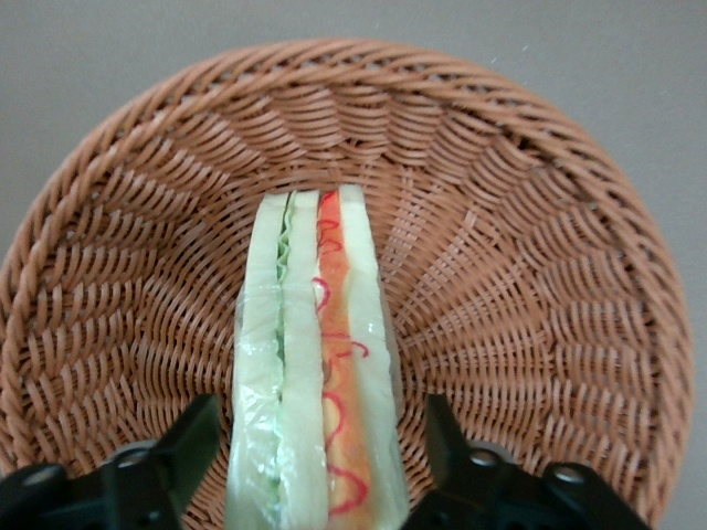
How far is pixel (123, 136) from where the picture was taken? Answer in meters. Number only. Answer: 0.165
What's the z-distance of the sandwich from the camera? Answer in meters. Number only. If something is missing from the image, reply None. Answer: 0.137
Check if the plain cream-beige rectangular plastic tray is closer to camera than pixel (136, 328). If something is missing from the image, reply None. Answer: None
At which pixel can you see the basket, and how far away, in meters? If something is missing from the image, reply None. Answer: (530, 253), 0.208 m
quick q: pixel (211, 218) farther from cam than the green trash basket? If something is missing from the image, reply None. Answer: None
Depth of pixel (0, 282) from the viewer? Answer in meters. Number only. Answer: 0.170
